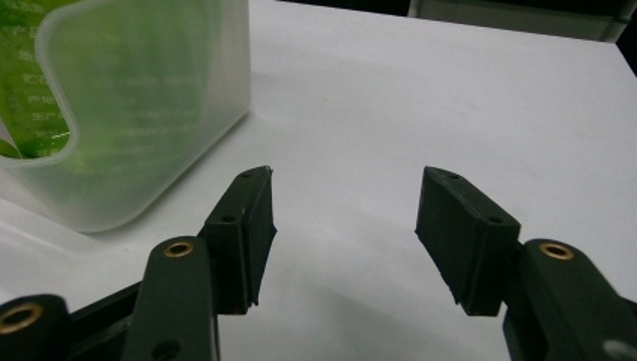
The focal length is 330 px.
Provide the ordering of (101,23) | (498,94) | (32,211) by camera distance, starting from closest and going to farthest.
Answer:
(101,23), (32,211), (498,94)

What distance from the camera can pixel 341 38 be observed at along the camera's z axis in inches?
12.50

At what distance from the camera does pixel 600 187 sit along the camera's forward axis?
0.174 meters

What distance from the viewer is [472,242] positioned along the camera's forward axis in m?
0.073

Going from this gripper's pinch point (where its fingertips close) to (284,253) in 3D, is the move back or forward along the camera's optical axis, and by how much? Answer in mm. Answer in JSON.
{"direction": "forward", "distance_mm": 30}

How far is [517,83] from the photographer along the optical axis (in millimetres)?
256

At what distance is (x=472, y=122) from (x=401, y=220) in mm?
104

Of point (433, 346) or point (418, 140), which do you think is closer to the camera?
point (433, 346)

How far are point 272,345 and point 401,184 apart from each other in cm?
10.1

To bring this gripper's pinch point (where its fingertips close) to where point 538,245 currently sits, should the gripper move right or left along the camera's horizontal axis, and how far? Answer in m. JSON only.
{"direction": "right", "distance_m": 0.037}

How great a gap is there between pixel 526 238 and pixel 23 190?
21.3 centimetres

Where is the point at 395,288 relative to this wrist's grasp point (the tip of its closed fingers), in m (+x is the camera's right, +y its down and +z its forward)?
(0.023, 0.037, 0.019)

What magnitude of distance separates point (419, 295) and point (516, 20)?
5.269 ft

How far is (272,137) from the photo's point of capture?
20.2cm

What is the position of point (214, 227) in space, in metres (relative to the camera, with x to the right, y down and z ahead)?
(-0.023, 0.010, 0.071)

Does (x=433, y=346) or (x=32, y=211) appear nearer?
(x=433, y=346)

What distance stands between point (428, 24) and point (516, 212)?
0.262 meters

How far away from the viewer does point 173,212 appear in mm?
158

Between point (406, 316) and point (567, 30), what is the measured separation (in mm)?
1640

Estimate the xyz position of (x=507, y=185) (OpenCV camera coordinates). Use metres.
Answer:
(0.101, 0.003, 0.174)

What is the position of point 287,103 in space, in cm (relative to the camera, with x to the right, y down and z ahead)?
(-2.1, -5.4, 23.1)

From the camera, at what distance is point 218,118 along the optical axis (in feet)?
0.600

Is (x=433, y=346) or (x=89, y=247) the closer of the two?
(x=433, y=346)

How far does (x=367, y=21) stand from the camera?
35.3cm

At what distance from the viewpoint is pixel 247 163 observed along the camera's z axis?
18.4cm

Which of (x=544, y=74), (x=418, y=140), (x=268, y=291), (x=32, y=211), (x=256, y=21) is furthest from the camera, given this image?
(x=256, y=21)

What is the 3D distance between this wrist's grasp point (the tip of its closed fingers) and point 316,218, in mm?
47
